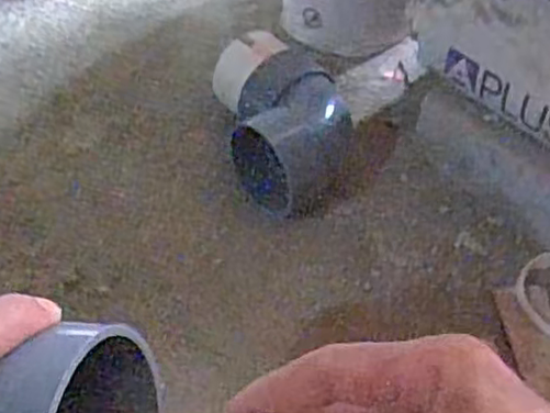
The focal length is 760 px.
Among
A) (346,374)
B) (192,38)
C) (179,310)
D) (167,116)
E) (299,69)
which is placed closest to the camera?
(346,374)

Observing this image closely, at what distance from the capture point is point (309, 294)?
2.251ft

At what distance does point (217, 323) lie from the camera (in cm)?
65.8

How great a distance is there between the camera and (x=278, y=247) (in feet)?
2.352

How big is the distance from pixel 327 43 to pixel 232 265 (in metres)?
0.367

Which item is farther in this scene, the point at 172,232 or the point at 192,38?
the point at 192,38

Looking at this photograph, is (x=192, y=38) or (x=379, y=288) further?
(x=192, y=38)

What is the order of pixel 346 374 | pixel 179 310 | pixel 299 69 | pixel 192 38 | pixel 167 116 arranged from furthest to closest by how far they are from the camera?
pixel 192 38 → pixel 167 116 → pixel 299 69 → pixel 179 310 → pixel 346 374

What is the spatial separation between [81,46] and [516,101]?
0.533 meters

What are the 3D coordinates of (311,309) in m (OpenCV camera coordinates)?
(0.032, 0.091, 0.675)

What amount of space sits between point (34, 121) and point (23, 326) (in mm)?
617

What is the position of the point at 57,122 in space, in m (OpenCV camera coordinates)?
(-0.239, -0.092, 0.833)

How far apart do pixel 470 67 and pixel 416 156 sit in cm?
10.9

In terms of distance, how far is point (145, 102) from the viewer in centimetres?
86.7

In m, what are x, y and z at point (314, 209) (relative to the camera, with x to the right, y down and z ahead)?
(0.039, 0.003, 0.745)

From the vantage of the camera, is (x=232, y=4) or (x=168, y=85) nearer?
(x=168, y=85)

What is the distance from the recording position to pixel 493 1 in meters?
0.708

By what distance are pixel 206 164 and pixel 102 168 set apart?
108 millimetres

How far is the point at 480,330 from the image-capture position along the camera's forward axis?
0.655m

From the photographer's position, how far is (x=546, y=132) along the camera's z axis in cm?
69.0

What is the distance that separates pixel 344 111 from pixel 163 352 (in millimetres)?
304

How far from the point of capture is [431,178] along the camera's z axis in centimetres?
78.1

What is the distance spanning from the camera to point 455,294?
2.250ft
